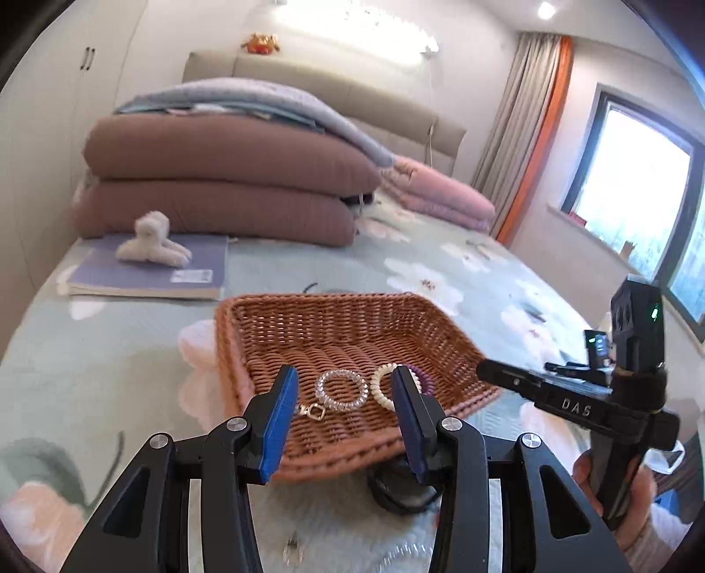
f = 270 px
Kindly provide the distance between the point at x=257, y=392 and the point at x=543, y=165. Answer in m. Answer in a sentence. A string stretched from the point at x=257, y=392 to the point at x=543, y=165 would measure 2.322 meters.
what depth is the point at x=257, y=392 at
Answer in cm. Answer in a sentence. The camera sees the point at x=257, y=392 at a depth of 24.1 centimeters.
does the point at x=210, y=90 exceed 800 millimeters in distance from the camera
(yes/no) No
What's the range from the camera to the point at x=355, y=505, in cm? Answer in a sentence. The point at x=355, y=505 has a depth from the camera of 18.6 centimeters.
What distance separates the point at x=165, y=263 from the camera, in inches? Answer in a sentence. Along the camera's viewing axis, the point at x=165, y=263 is 13.2 inches out.
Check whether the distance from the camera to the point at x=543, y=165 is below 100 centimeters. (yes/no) No
